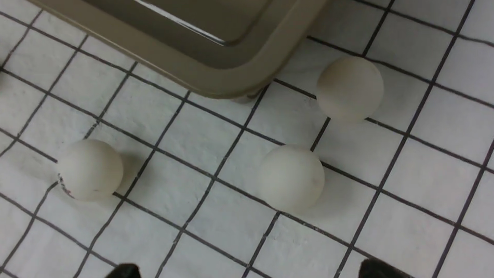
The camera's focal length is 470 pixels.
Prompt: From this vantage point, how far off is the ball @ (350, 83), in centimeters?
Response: Roughly 28.3 cm from the viewpoint.

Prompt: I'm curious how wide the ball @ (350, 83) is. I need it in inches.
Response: That'd be about 1.6 in.

